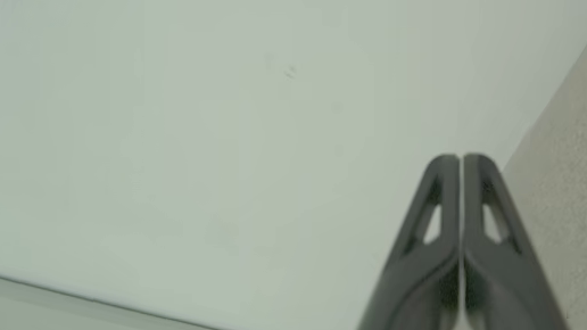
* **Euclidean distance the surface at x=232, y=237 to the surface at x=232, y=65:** 31.1 centimeters
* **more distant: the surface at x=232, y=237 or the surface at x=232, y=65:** the surface at x=232, y=237
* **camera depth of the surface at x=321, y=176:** 83.5 centimeters
